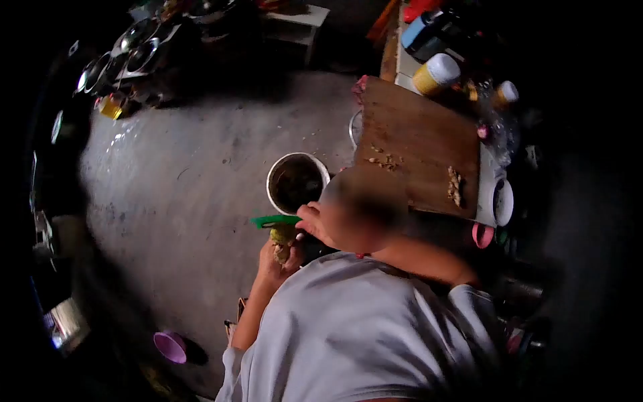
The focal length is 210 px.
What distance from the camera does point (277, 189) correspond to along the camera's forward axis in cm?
121.9

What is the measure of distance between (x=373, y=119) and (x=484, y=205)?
56.6cm

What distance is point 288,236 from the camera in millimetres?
354

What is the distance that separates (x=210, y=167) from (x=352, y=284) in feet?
4.422

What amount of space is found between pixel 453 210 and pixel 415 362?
55.1 centimetres

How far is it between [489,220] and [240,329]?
918 mm

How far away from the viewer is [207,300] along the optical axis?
3.924ft

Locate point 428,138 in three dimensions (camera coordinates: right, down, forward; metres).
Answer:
(0.286, -0.212, 0.583)

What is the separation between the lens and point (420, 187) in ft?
1.823

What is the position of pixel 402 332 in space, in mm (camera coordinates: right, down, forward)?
(71, 140, 188)

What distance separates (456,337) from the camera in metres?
0.174

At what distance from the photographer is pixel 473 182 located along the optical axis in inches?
25.39

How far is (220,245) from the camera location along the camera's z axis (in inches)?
48.81

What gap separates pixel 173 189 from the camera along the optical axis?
43.74 inches

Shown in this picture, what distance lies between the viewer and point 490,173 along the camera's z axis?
671 mm

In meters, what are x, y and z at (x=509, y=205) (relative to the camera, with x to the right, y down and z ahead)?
(0.750, 0.000, 0.668)
